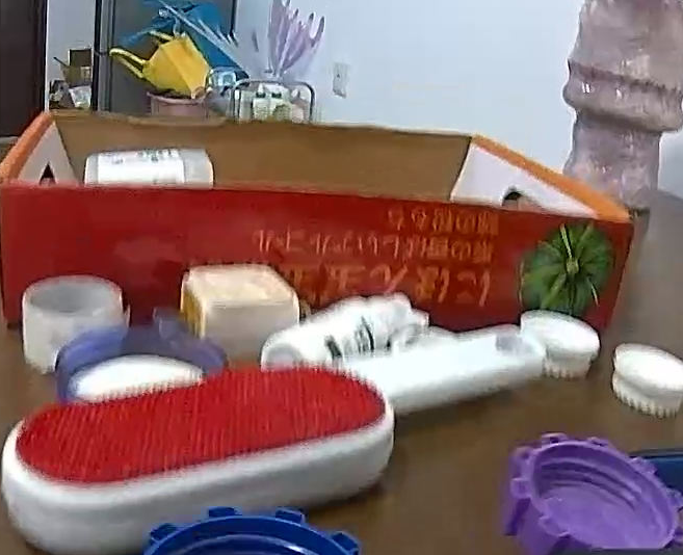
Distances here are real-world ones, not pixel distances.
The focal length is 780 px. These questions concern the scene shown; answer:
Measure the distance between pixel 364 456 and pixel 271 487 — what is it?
3.4 cm

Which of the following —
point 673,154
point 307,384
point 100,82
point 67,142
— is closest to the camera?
point 307,384

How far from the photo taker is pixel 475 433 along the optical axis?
0.982 feet

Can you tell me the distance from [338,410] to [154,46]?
282.7 cm

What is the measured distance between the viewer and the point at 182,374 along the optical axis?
11.86 inches

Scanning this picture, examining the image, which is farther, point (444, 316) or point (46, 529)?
point (444, 316)

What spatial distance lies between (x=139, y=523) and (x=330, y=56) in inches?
81.38

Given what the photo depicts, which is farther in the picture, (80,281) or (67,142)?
(67,142)

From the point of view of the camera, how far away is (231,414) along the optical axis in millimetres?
233

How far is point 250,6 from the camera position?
2.86 m

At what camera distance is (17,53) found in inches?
169.03

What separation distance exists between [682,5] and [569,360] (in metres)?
0.54

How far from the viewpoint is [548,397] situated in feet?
1.11

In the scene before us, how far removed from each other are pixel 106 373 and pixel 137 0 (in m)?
2.92

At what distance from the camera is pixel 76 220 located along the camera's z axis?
1.068ft

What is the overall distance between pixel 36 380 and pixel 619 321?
32.9 cm

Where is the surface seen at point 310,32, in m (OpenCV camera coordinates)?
(-0.080, -0.744, 2.274)

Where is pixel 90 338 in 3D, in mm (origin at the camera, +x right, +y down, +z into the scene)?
(-100, 23, 301)

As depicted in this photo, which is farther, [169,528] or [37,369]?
[37,369]

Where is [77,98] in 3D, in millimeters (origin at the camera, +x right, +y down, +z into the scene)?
(-1305, -943, 3721)

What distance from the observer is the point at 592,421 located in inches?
12.76

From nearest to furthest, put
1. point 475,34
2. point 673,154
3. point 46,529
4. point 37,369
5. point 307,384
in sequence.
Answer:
point 46,529
point 307,384
point 37,369
point 673,154
point 475,34

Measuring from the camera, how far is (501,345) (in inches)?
13.31
